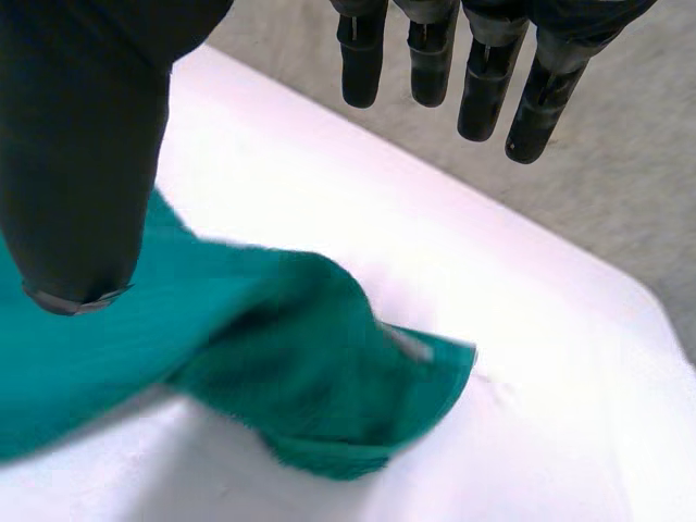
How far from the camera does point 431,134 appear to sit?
634 millimetres

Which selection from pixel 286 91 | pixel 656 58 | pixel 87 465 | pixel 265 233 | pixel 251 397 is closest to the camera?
pixel 87 465

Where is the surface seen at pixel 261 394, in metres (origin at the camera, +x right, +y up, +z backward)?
(-0.045, -0.075, -0.235)

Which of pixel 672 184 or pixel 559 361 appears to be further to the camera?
pixel 672 184

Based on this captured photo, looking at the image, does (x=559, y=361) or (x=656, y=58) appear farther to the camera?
(x=656, y=58)

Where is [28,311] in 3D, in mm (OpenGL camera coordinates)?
(-165, -28, -222)

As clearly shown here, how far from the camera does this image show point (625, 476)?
0.970ft

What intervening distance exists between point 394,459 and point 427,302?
0.501ft

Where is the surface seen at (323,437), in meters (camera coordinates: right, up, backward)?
(-0.011, -0.098, -0.233)

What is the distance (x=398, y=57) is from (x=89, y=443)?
23.01 inches

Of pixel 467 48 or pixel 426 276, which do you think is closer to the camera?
pixel 426 276

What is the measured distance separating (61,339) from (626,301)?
0.59 meters

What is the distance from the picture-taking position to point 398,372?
0.28 meters

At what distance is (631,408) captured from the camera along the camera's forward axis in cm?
35.9

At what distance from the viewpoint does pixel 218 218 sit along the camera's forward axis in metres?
0.35

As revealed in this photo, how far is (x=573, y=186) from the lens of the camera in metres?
0.59

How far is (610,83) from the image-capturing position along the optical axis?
1.725 feet

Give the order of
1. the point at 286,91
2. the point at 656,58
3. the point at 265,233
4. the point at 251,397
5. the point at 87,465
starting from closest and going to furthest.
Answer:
the point at 87,465
the point at 251,397
the point at 265,233
the point at 656,58
the point at 286,91

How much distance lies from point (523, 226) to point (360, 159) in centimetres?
25.1

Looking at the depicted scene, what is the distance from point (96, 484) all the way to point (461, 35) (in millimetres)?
605

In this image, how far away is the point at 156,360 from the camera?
0.23 m

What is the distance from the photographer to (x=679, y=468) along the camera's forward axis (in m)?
0.33

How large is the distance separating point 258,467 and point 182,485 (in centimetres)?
3.5
